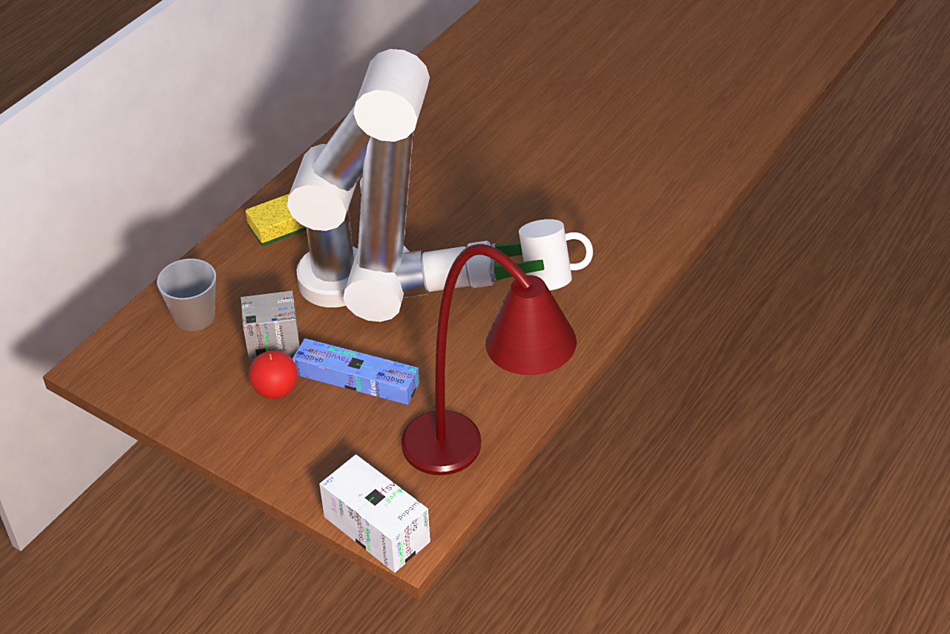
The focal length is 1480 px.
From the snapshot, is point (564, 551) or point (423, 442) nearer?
point (423, 442)

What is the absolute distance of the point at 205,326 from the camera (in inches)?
87.37

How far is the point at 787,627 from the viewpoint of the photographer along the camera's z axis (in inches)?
99.88

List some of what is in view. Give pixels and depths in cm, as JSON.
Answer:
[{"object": "sponge", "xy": [272, 221], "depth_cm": 233.4}, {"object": "mug", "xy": [551, 251], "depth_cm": 213.3}]

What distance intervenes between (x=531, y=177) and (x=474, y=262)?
0.36 m

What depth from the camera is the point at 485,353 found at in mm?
2175

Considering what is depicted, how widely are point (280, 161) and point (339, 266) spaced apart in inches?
28.85

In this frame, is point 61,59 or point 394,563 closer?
point 394,563

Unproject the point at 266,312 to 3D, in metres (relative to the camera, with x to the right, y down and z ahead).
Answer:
(-0.299, -0.006, 2.123)

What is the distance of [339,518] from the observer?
76.22 inches

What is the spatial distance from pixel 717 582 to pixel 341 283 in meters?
0.89

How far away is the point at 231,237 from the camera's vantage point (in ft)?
7.75

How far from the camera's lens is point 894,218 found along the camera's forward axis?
3.26 m

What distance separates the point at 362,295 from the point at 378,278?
0.04m

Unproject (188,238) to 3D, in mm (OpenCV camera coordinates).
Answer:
(-529, -145, 2734)

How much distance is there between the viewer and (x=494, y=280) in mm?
2129

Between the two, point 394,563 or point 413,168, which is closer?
point 394,563

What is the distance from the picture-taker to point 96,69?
2344 millimetres
